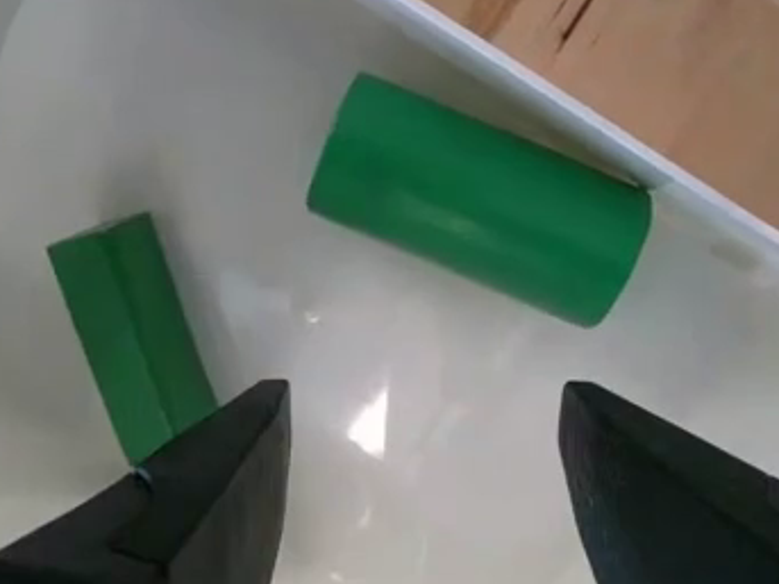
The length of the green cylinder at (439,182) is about 61 millimetres.
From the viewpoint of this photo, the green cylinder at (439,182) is 137 millimetres away.
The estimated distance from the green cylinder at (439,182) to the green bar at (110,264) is 70 millimetres.
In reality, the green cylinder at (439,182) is 27 millimetres wide.
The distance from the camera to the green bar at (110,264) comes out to 152 millimetres.
